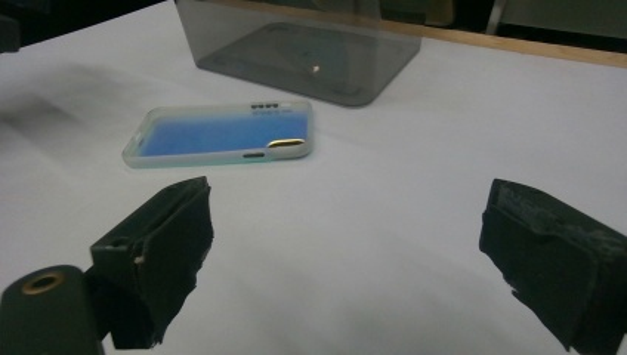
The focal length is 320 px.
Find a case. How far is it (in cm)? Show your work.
Position in the image: (222, 135)
Edge pixels: (133, 138), (311, 130)
Apparent size = √((311 - 133)² + (138 - 130)²) = 178 px
Real size ≈ 15.2 cm
Distance from the camera = focal length × real size / apparent size = 320 × 15.2 / 178 = 27.3 cm
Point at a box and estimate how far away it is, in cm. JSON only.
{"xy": [303, 48], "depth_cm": 27.3}
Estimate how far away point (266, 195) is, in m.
0.217
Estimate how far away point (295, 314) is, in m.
0.157
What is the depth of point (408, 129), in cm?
26.2
